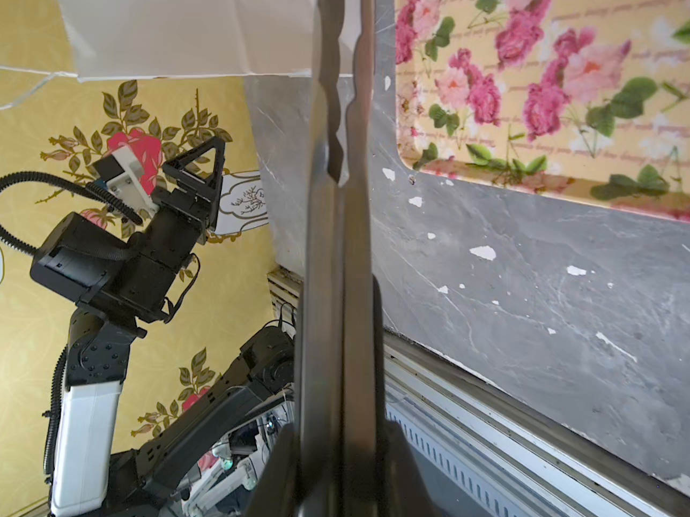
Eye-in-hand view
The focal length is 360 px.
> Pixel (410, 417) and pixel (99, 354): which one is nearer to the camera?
pixel (99, 354)
